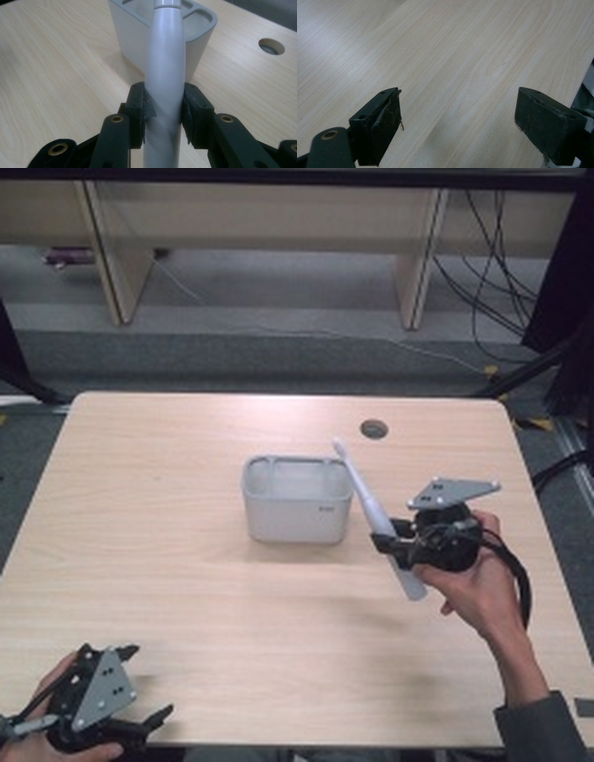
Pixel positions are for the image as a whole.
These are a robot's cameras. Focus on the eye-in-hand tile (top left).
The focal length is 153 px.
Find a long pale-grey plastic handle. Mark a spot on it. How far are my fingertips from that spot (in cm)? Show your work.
Where the fingertips would meet: pixel (160, 92), depth ~ 11.2 cm
Long pale-grey plastic handle: pixel (164, 70), depth ~ 8.6 cm
Ahead = object depth - fingertip depth = 8.6 - 11.2 = -2.6 cm
Right of the fingertips ~ 0.1 cm
Down from the fingertips ~ -1.4 cm
Straight-line distance = sqrt(ahead**2 + right**2 + down**2) = sqrt((-2.6)**2 + 0.1**2 + (-1.4)**2) = 3.0 cm
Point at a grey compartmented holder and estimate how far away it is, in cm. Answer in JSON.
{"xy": [195, 24], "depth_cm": 20.2}
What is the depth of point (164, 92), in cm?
8.7
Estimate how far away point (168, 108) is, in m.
0.089
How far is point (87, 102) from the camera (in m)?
0.242
